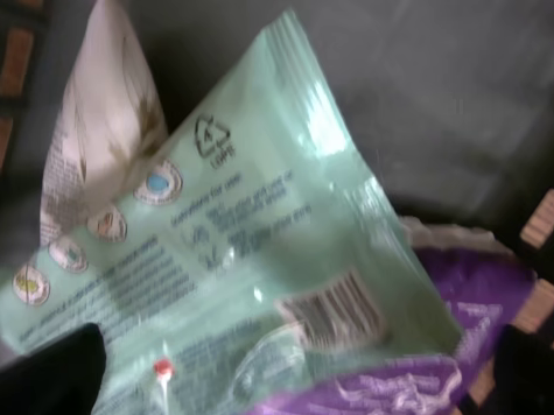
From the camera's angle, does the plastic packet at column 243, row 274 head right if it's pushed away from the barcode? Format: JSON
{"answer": "no"}
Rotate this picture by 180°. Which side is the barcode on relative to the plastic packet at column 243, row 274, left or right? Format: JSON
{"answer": "left"}
